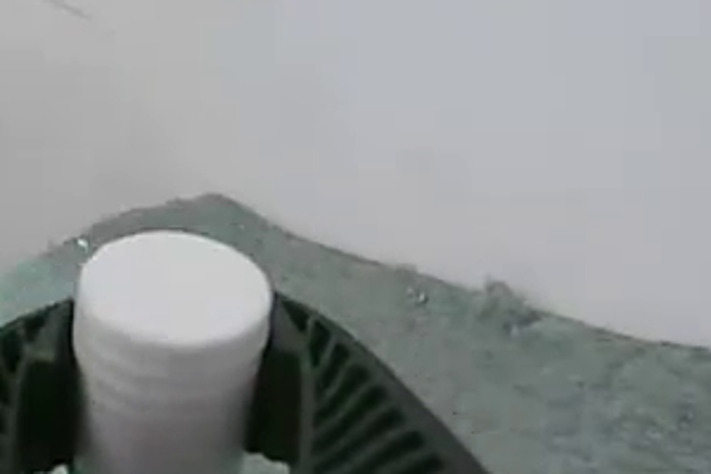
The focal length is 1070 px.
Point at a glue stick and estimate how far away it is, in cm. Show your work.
Position in the image: (171, 306)
Endpoints: (77, 454), (240, 462)
Apparent size = √((240 − 77)² + (462 − 454)²) = 163 px
Physical size ≈ 1.8 cm
Distance from the camera = focal length × physical size / apparent size = 1070 × 1.8 / 163 = 11.8 cm
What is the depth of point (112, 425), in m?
0.12
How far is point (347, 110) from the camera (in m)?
0.57
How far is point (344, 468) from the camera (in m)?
0.10
